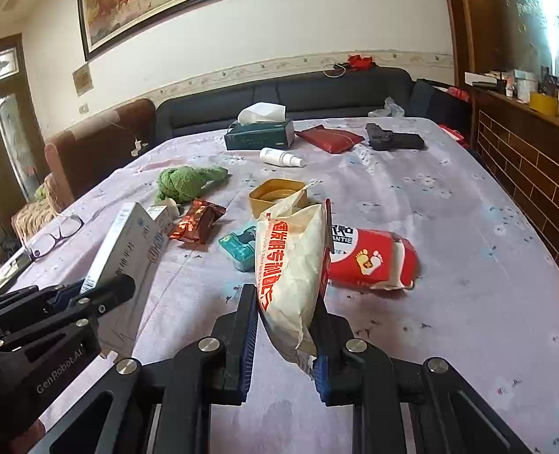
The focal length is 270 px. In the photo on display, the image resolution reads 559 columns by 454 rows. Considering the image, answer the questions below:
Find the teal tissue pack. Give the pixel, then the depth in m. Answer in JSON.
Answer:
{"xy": [239, 246], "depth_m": 0.273}

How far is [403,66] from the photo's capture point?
1406mm

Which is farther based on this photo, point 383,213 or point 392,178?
point 392,178

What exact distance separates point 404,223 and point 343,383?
0.868ft

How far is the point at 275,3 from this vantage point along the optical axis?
4.456ft

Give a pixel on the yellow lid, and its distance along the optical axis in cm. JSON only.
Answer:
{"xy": [277, 191], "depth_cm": 37.7}

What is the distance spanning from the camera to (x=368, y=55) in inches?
56.52

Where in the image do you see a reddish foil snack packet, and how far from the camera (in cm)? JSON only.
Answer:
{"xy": [199, 222], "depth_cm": 32.0}

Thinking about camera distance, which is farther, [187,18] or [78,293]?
[187,18]

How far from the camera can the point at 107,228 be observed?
395 millimetres

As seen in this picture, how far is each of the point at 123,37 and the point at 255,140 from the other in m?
2.210

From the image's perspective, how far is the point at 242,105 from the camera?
159.1cm

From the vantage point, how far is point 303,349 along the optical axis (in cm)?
8.6

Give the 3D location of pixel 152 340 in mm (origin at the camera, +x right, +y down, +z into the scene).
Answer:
(-113, 102, 208)

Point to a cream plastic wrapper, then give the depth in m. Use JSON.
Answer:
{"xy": [290, 257], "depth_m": 0.114}

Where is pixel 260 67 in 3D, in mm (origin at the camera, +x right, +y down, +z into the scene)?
(-130, -1111, 1653)

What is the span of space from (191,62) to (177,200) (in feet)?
6.023

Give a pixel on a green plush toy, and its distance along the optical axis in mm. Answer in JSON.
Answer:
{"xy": [186, 182], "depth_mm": 402}

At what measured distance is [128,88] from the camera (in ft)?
6.267

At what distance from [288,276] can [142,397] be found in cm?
6.9

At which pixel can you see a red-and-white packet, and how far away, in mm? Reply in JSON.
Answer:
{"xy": [376, 260], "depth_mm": 223}

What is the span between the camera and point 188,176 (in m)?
0.405
